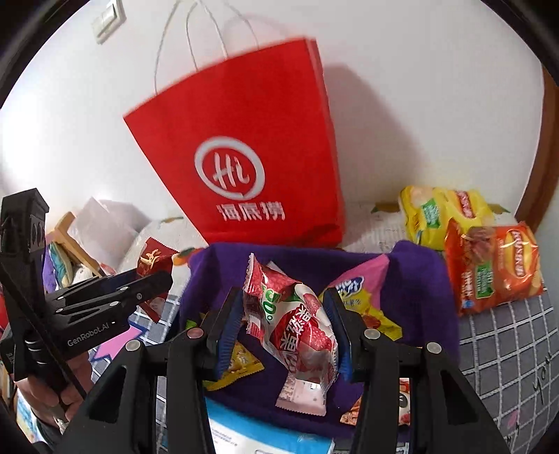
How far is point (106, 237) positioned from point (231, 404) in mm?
526

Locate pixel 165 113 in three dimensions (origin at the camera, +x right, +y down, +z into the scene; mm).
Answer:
(-125, -131, 174)

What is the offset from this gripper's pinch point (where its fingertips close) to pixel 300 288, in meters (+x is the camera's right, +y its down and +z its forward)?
(0.007, -0.012, -0.029)

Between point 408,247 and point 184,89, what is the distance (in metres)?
0.306

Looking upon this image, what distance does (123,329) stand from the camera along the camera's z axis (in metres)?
0.098

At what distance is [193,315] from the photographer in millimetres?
266

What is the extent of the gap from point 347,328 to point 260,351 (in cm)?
18.6

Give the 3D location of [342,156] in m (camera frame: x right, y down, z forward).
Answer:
(0.094, -0.130, 0.316)

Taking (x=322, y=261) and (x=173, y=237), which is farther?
(x=173, y=237)

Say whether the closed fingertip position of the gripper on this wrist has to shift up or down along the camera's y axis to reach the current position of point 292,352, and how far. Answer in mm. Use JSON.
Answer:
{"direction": "down", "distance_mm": 19}

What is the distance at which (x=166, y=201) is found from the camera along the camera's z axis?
45.6cm

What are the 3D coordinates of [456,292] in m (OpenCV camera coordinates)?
(0.197, 0.063, 0.181)

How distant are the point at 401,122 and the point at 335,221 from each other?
0.189 meters

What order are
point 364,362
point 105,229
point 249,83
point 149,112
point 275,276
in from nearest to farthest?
1. point 364,362
2. point 275,276
3. point 249,83
4. point 149,112
5. point 105,229

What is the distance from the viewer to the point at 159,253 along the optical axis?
171 millimetres

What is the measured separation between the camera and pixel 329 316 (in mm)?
95

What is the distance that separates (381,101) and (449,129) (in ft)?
0.410

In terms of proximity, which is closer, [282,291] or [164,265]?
[282,291]

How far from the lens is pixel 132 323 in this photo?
0.295m

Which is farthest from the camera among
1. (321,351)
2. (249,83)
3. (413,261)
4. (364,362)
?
(413,261)

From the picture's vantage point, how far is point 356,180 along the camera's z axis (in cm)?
34.3

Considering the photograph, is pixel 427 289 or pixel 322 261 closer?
pixel 427 289

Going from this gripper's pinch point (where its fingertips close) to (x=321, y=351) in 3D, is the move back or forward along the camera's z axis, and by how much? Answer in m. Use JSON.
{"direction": "back", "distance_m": 0.043}

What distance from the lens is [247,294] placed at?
0.381 feet

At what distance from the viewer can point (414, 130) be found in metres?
0.253

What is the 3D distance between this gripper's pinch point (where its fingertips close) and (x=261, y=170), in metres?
0.140

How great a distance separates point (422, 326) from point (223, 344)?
0.214m
